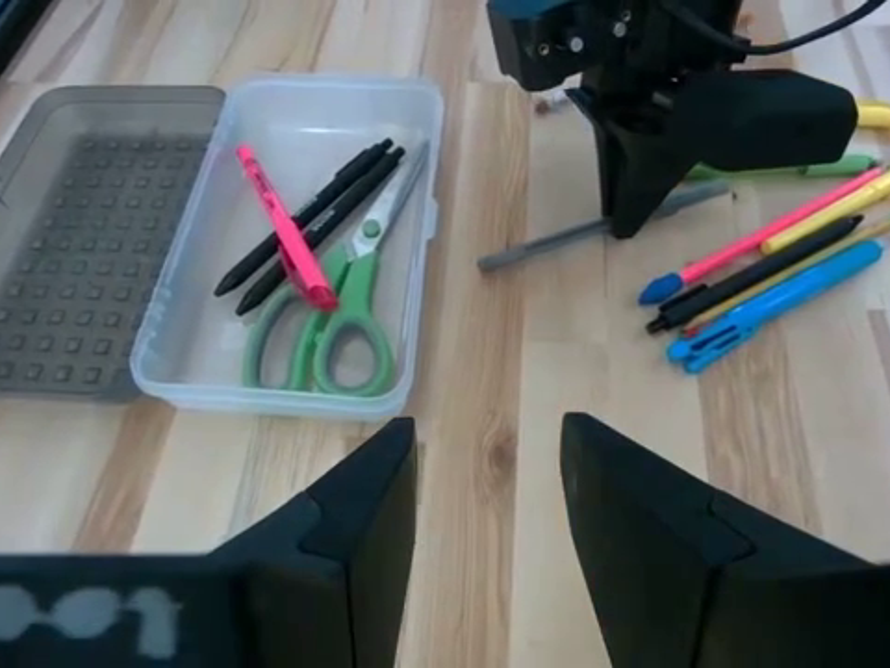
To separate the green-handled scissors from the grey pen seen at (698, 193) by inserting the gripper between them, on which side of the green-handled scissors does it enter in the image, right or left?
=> Right.
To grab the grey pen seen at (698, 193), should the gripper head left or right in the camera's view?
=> Right.
